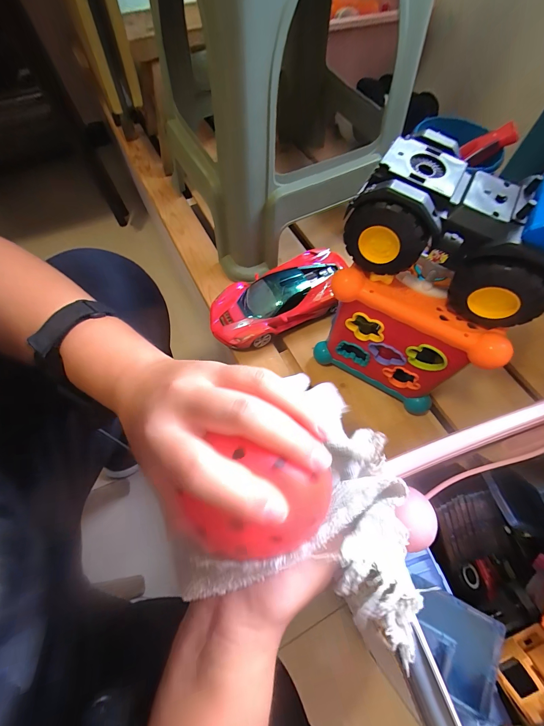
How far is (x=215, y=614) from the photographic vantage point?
0.634 ft

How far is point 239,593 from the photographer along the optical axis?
18.9cm

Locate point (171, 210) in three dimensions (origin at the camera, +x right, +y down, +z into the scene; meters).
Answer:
(-0.228, -0.344, 0.682)

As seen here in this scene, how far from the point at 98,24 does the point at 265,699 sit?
898 mm

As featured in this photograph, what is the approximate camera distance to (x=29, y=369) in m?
0.302

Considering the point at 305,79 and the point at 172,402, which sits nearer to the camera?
the point at 172,402

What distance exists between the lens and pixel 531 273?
0.841 feet

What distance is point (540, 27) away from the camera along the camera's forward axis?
2.439 feet

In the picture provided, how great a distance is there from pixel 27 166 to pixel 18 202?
0.512 feet

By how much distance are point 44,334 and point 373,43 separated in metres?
0.848

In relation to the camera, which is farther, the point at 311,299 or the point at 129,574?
the point at 129,574

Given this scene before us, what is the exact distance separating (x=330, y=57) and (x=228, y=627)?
92.8 centimetres

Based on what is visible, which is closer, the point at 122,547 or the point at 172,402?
the point at 172,402

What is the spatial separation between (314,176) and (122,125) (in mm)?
608

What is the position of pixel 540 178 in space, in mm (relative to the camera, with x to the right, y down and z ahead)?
(240, -164, 269)

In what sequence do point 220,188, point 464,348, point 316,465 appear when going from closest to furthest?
1. point 316,465
2. point 464,348
3. point 220,188

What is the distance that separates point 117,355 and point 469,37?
1.144 metres

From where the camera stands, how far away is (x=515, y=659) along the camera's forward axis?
0.257 m

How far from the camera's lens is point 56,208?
1.063m

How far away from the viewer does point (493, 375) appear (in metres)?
0.510

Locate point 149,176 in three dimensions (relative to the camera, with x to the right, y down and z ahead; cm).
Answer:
(-30.4, -46.1, 74.6)

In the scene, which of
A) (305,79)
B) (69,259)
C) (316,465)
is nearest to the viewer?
(316,465)

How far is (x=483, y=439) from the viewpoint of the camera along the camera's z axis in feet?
0.856
